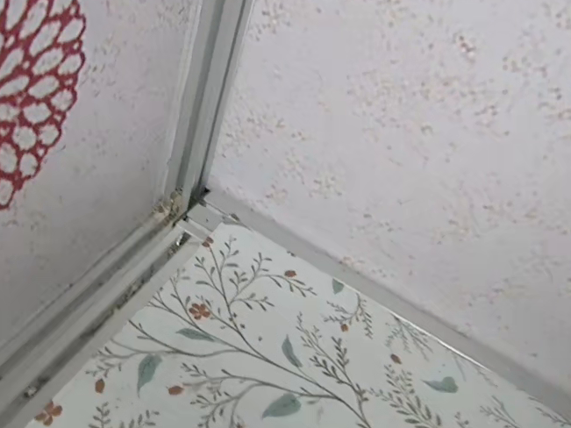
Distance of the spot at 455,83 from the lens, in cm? 44.1
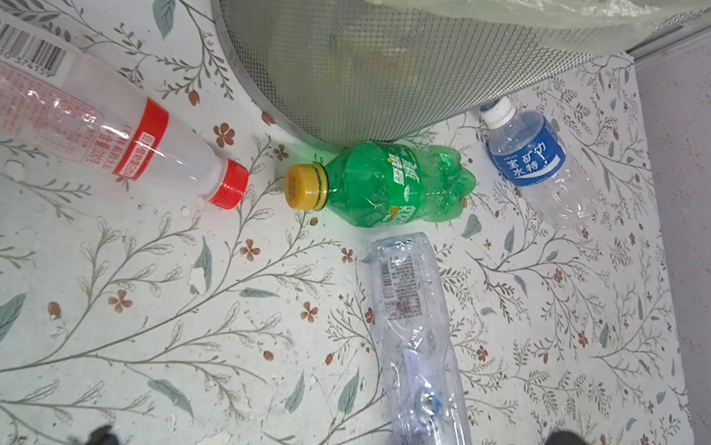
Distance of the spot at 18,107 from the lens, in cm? 19.9
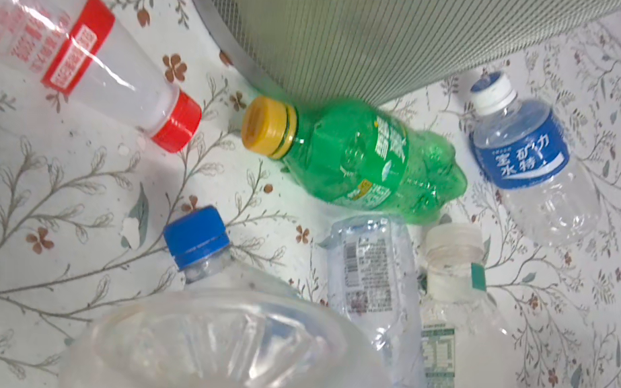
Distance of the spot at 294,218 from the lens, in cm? 30.0
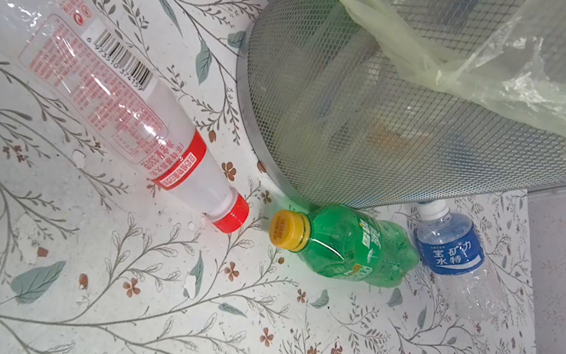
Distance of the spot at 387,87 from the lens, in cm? 23.9
